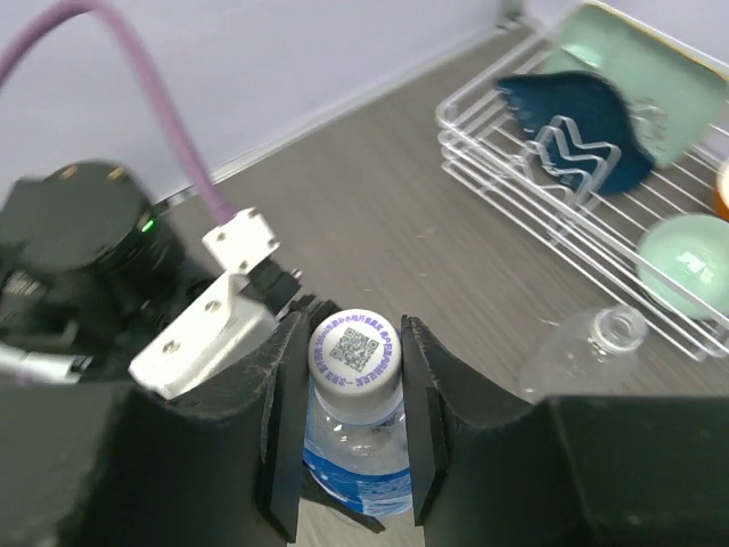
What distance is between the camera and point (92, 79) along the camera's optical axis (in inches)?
20.57

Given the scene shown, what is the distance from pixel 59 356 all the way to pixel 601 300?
526 millimetres

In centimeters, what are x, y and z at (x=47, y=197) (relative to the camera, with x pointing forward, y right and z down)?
(19.2, -13.9, -3.3)

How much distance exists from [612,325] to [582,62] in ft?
1.399

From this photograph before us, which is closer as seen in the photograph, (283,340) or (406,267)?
(283,340)

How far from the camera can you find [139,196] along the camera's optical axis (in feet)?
0.635

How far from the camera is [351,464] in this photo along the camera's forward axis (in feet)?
0.525

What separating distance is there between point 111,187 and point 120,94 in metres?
0.449

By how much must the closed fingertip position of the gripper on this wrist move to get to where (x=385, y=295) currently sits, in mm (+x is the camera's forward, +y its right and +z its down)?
(400, 27, 10)

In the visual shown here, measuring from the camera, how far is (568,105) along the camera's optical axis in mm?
514

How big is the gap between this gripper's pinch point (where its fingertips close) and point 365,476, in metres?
0.057

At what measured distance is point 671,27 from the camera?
1.923 feet

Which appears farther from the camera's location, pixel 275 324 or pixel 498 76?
pixel 498 76

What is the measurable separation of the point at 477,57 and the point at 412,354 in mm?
723

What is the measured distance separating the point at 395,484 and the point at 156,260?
0.145 meters

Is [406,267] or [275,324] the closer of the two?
[275,324]

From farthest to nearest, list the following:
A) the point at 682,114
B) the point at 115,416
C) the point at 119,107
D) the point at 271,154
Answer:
the point at 271,154, the point at 119,107, the point at 682,114, the point at 115,416

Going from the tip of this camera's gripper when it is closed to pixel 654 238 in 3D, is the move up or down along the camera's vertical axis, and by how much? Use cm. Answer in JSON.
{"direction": "up", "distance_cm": 5.4}

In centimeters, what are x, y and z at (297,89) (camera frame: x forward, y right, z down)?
(69.3, -10.6, -28.6)

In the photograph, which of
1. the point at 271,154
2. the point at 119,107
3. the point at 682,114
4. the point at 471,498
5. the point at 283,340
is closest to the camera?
the point at 471,498

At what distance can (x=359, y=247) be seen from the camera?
0.583 m

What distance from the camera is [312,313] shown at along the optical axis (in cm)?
21.4

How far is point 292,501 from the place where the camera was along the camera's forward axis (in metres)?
0.107

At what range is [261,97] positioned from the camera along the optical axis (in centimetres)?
66.8

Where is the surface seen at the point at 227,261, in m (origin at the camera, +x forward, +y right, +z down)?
(0.159, -0.050, -0.004)

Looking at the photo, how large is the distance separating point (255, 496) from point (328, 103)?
0.748 m

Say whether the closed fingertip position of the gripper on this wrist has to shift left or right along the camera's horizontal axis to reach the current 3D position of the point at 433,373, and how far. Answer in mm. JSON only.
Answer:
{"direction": "right", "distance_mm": 17}
